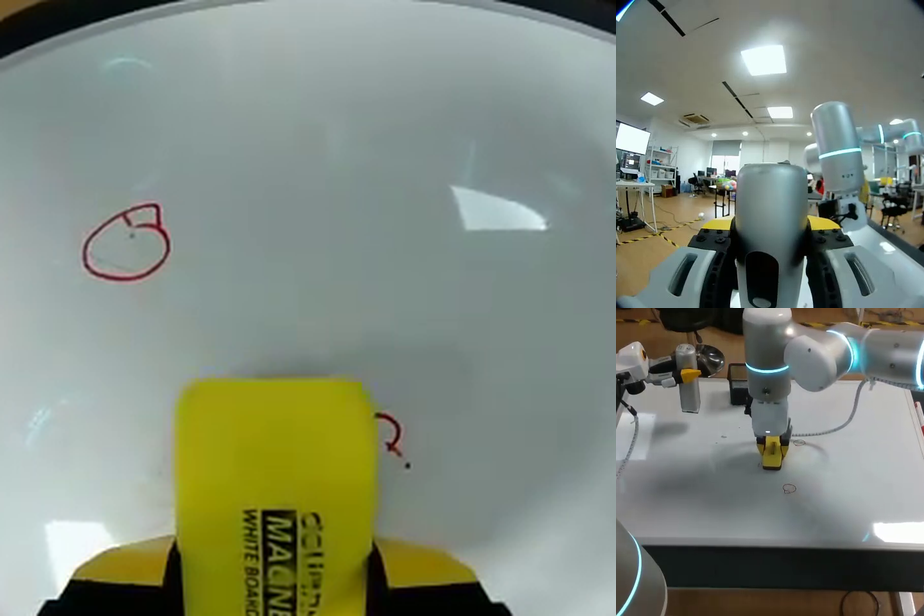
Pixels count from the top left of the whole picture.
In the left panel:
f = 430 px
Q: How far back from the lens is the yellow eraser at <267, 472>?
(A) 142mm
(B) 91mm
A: (B)
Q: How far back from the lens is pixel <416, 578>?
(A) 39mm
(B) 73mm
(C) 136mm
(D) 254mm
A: (B)
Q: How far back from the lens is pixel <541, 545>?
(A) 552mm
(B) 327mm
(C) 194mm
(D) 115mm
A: (D)
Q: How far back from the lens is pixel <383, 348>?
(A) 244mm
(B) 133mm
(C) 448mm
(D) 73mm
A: (B)
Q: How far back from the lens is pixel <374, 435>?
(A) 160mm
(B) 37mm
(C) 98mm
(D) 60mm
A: (C)
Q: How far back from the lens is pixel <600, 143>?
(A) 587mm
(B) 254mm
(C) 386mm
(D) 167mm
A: (D)
